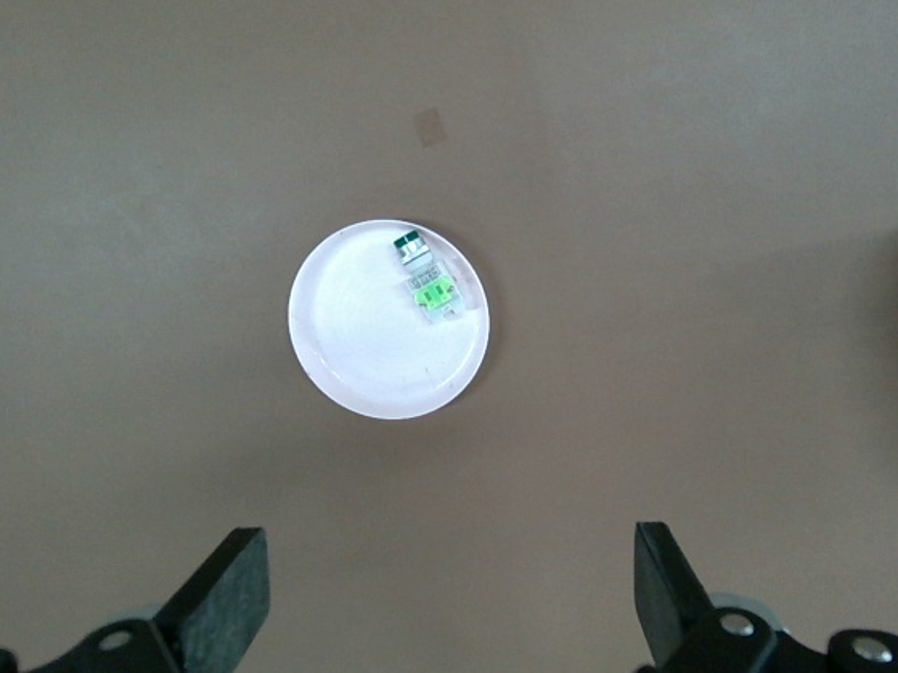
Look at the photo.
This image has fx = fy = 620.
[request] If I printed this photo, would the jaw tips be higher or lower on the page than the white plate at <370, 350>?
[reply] Lower
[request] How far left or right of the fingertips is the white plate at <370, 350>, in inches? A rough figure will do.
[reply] Left: 4 in
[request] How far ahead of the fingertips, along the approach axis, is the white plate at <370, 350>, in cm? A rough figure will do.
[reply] 42 cm
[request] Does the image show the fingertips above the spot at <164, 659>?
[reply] Yes
